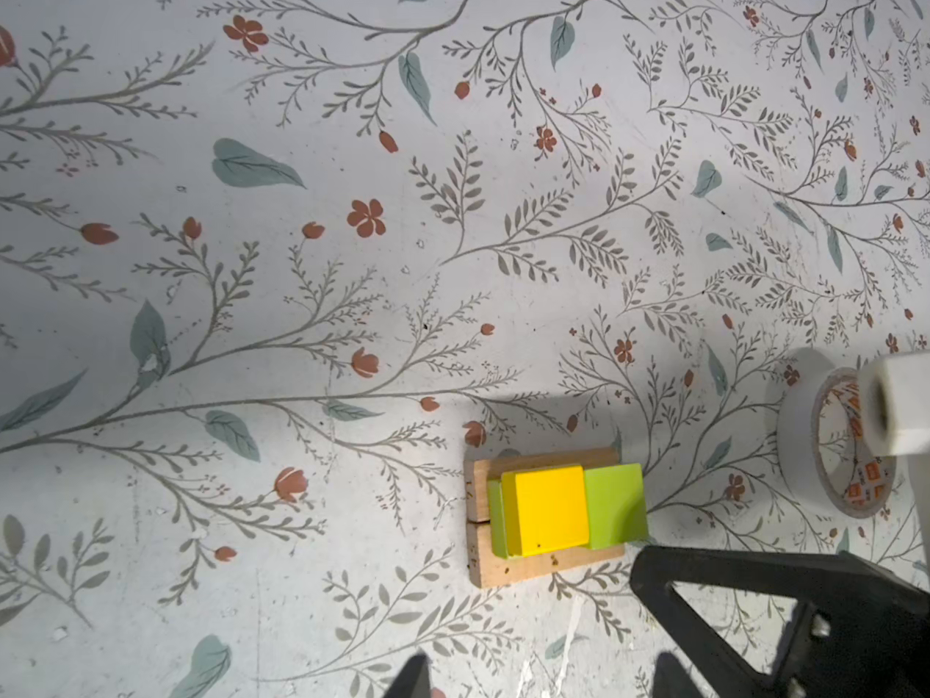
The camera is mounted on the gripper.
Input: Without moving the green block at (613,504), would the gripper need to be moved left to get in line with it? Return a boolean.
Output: false
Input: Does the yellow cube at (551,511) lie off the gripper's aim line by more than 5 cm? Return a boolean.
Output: false
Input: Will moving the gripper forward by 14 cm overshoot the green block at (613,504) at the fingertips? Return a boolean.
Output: true
